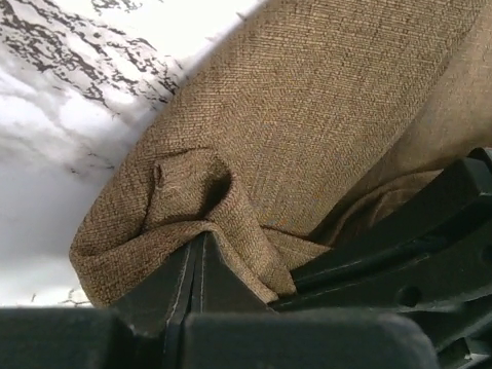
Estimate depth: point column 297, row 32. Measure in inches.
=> It's 5.2 inches away.
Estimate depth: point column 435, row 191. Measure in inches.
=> It's 6.6 inches away.
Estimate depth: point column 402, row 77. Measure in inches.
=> It's 6.1 inches away.
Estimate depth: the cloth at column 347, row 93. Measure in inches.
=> It's 6.0 inches away.
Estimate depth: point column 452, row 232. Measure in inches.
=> It's 6.4 inches away.
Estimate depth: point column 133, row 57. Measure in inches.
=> It's 4.4 inches away.
